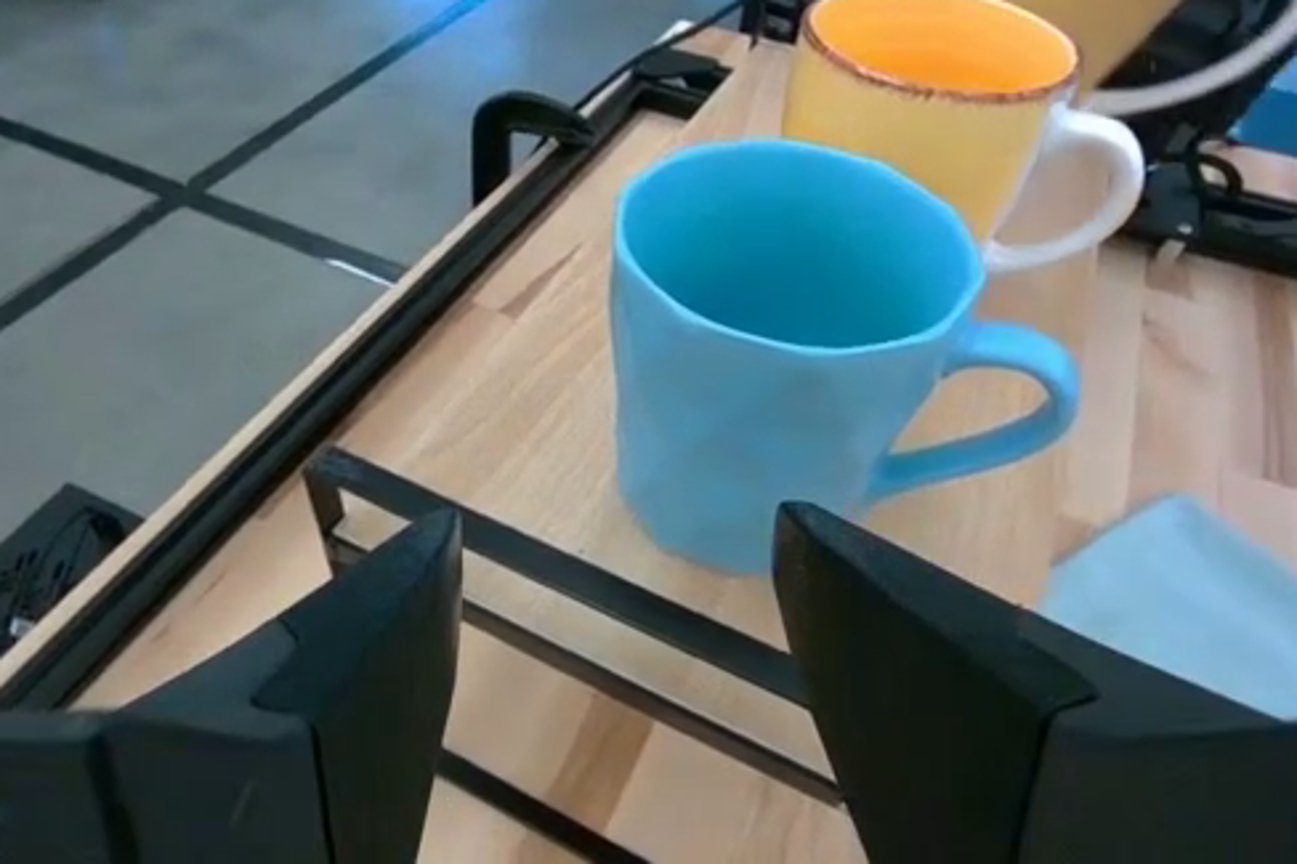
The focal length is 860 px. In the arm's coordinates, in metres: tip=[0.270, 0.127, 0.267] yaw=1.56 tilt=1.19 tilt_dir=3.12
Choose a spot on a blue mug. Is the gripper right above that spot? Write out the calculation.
Blue mug: pixel (796, 283)
Where the gripper would land: below the picture
Offset right in the picture ≈ 0.066 m
Offset up in the picture ≈ 0.137 m
Picture right, in the arm's axes = (cos(yaw), sin(yaw)) = (cos(1.56), sin(1.56)) = (0.011, 1.000)
Picture up, in the arm's axes = (-sin(yaw), cos(yaw)) = (-1.000, 0.011)
Move = offset right · picture right + offset up · picture up = 0.066 · (0.011, 1.000) + 0.137 · (-1.000, 0.011) = (-0.136, 0.068) m
Target = tip + move = (0.270, 0.127) + (-0.136, 0.068) = (0.134, 0.195) m
Length of the move = √((-0.136)² + 0.068²) = 0.152 m
Lined up (within 0.02 m)? 0.152 ≥ 0.02, so no
